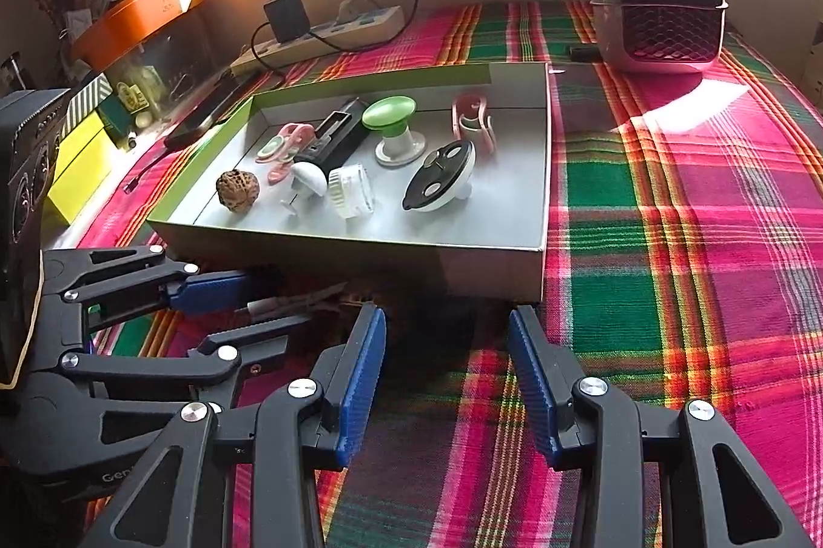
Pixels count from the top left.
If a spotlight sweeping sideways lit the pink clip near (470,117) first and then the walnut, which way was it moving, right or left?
Left
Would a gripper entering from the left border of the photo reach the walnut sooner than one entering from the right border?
Yes
